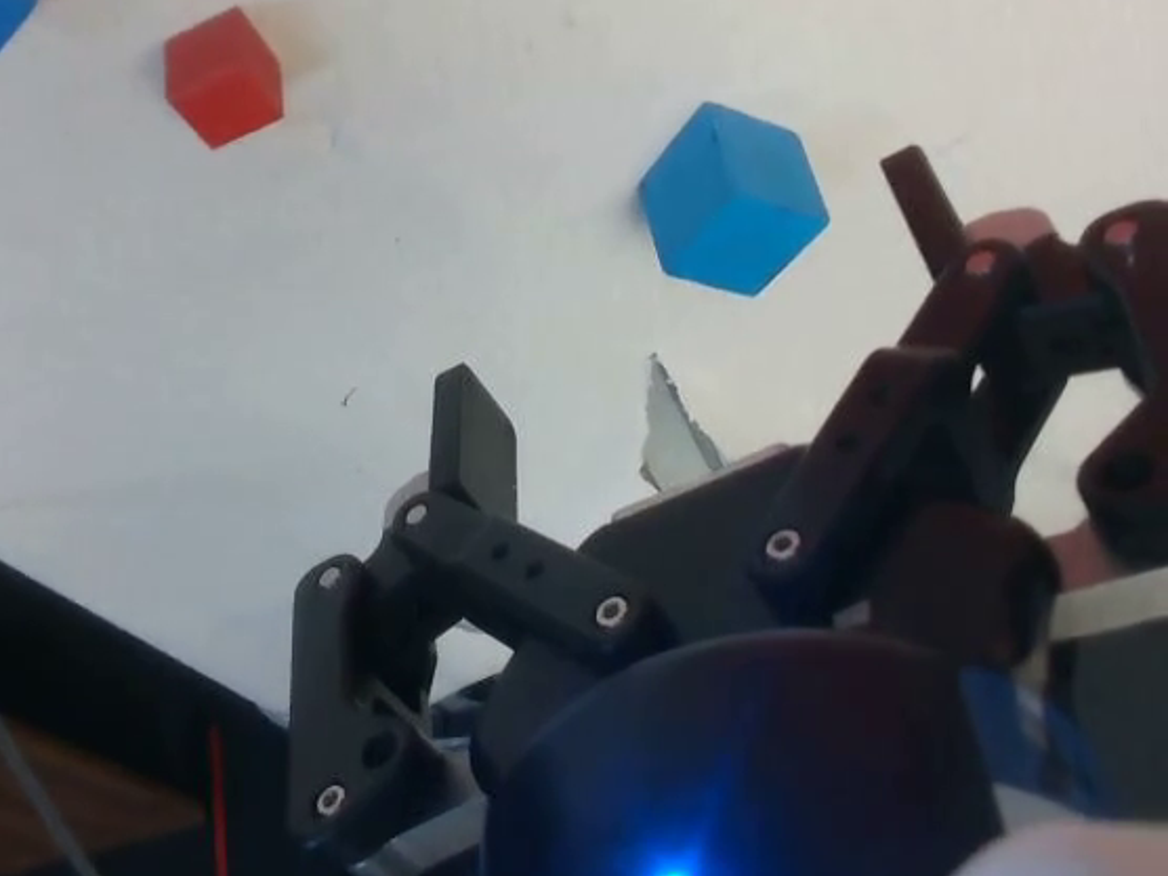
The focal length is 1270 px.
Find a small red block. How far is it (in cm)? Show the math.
Position in the image: (223, 76)
Edge pixels: (196, 25), (248, 133)
Size in the image = sqrt((248 - 196)**2 + (133 - 25)**2) = 120 px
Real size ~ 3.9 cm
Distance from the camera = focal length * real size / size in the image = 1270 * 3.9 / 120 = 41.3 cm
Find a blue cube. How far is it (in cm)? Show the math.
Position in the image: (732, 202)
Edge pixels: (664, 266), (794, 135)
Size in the image = sqrt((794 - 664)**2 + (266 - 135)**2) = 185 px
Real size ~ 7.7 cm
Distance from the camera = focal length * real size / size in the image = 1270 * 7.7 / 185 = 52.9 cm
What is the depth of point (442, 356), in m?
0.62
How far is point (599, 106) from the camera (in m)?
0.50
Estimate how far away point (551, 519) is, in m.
0.78
